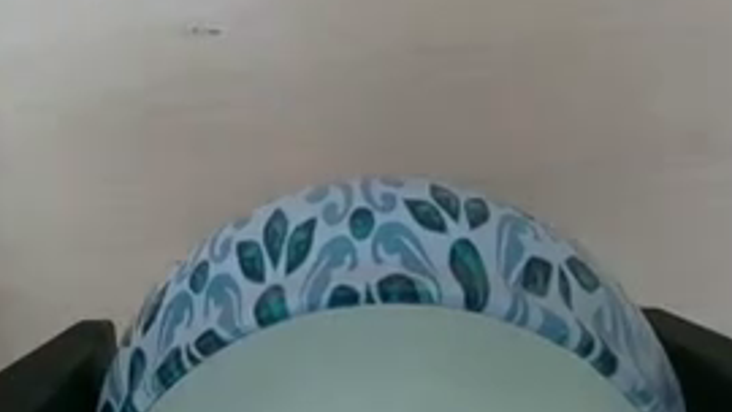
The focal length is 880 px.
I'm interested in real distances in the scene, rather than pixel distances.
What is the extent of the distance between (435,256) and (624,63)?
6.0 cm

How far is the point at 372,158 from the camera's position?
0.425 ft

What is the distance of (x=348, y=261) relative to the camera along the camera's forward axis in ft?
0.25

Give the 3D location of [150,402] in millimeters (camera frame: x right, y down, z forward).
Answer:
(-20, 18, 78)

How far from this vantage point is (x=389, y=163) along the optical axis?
0.13 metres

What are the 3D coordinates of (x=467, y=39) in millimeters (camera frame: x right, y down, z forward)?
(14, -23, 123)

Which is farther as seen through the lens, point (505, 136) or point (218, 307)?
point (505, 136)

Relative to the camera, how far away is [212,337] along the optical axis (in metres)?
0.08

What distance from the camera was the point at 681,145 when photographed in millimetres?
128

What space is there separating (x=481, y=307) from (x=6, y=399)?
4.4 cm

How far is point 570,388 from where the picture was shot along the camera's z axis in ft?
0.26

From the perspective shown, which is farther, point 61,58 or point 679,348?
point 61,58

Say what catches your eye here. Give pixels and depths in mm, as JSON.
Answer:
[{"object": "round wall", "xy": [123, 386], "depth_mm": 80}]

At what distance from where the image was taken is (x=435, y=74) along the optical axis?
0.12 meters

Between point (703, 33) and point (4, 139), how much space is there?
0.333 feet

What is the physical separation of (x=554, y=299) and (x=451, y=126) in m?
0.05

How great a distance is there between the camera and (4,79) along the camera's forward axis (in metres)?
0.13

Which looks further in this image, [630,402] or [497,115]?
[497,115]
